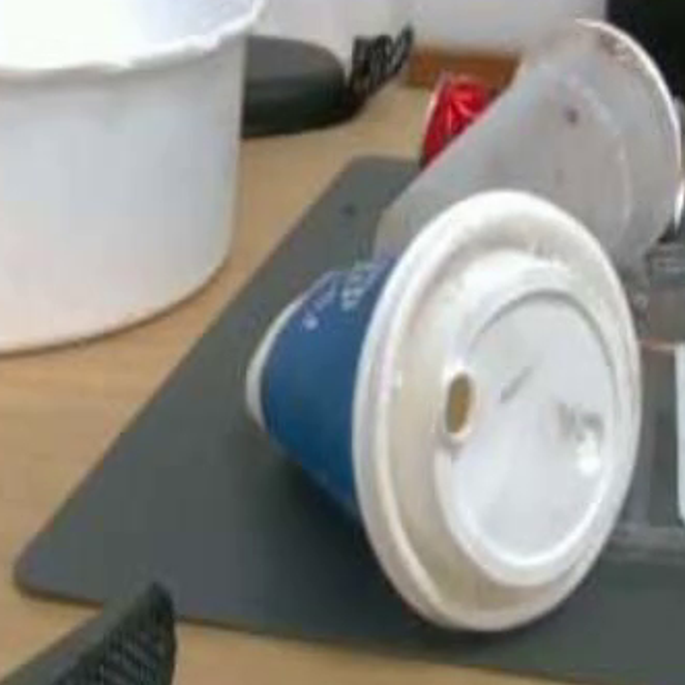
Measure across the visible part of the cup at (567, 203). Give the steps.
Actual size: about 8.7 cm
Edges: (476, 120), (634, 264)
Apparent size = sqrt((634 - 476)^2 + (264 - 120)^2) = 214 px
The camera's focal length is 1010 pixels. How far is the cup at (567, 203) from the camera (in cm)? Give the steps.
Depth = focal length * actual size / apparent size = 1010 * 8.7 / 214 = 41.1 cm
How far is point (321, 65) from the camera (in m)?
0.695
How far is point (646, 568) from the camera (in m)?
0.302
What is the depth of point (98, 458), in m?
0.348
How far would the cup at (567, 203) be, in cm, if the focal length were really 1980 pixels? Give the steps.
Depth = focal length * actual size / apparent size = 1980 * 8.7 / 214 = 80.5 cm
